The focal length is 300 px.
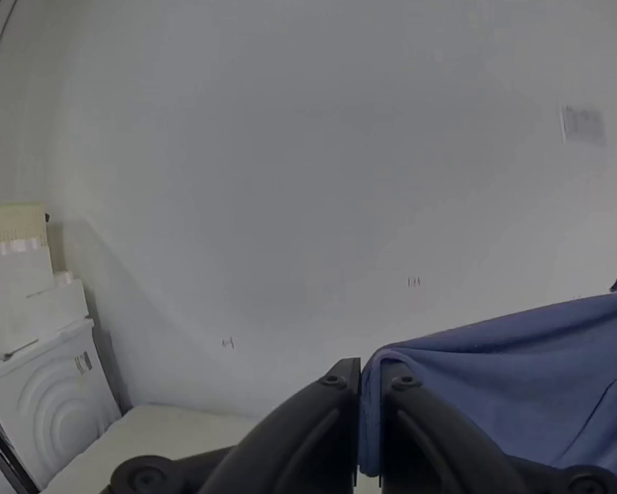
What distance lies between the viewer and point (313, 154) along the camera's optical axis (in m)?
0.899

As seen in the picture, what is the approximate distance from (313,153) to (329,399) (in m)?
0.880

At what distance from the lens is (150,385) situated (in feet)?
3.798

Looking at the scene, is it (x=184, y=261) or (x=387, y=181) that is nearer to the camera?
(x=387, y=181)

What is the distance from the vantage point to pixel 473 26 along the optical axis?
0.729 metres

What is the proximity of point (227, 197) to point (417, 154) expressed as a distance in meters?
0.616

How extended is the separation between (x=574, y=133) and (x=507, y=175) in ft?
1.074

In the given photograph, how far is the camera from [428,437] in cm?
6.0

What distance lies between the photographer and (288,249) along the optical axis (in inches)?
37.34

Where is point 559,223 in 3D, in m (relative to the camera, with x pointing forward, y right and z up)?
(0.748, 0.807, 0.070)

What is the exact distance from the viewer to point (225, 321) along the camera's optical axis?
40.42 inches

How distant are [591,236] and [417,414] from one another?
44.83 inches

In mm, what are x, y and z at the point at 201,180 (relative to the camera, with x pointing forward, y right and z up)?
(987, -369, 218)

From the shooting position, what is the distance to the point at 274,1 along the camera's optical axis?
2.855 ft

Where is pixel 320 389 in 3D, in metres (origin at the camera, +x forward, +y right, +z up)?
(0.088, 0.002, -0.044)

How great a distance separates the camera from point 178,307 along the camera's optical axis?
1066mm

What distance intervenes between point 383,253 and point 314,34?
763mm

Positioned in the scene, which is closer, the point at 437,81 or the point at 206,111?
the point at 437,81

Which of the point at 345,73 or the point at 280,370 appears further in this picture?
the point at 280,370

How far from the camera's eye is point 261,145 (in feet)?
3.053

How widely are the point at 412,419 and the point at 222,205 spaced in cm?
98.0
